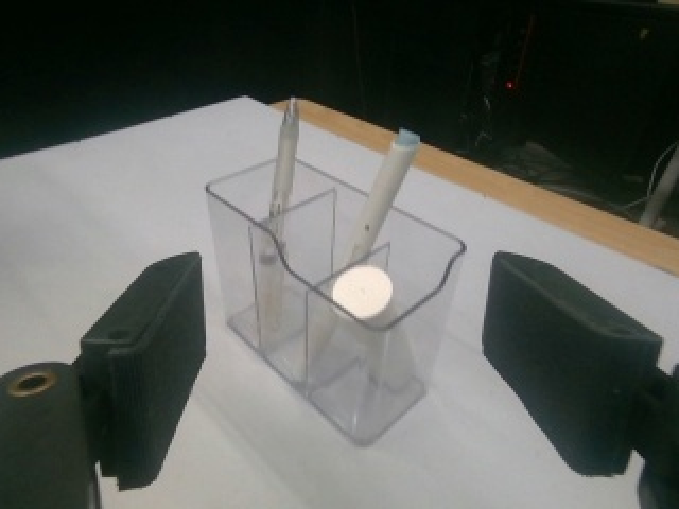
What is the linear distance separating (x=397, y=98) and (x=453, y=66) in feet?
0.683

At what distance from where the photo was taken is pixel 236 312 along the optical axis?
0.926 feet

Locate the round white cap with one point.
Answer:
(361, 293)

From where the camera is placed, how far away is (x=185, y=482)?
21.5cm

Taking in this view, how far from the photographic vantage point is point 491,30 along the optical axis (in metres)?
1.840

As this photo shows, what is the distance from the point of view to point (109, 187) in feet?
1.444

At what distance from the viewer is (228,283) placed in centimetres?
27.1

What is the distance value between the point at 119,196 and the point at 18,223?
0.297 feet

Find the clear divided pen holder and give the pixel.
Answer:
(346, 319)

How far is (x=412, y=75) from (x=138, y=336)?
1.683 m

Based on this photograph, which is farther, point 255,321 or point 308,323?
point 255,321

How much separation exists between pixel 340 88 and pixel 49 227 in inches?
50.54

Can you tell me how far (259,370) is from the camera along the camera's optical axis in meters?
0.274

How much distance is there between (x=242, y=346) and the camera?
11.32 inches

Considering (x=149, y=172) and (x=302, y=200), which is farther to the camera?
(x=149, y=172)

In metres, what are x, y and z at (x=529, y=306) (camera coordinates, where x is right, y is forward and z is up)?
(0.034, 0.087, -0.009)

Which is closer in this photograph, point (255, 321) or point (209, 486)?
point (209, 486)

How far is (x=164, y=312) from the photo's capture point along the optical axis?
0.071m

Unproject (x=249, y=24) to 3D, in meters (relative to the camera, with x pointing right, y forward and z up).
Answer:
(-0.216, 1.079, 0.549)
